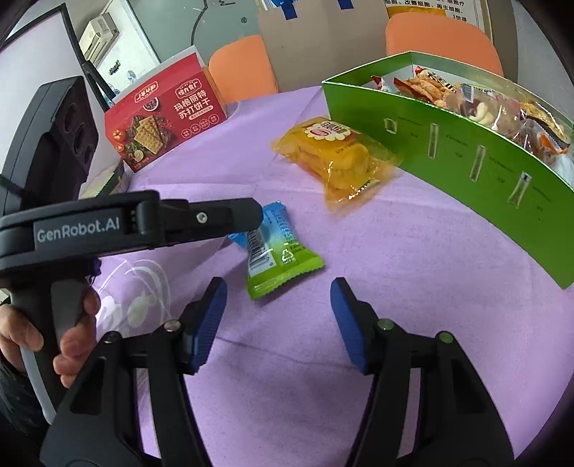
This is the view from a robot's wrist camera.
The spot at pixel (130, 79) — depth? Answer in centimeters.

Approx. 121.8 centimeters.

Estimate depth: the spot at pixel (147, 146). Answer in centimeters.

Approx. 35.7 centimeters.

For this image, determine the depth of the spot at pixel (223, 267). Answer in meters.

Approx. 0.164 meters.

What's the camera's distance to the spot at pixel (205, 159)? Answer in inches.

Approx. 11.3 inches.

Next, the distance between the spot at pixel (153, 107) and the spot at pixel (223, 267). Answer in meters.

Approx. 0.336 meters.

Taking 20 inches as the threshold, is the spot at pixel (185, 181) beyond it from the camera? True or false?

False.

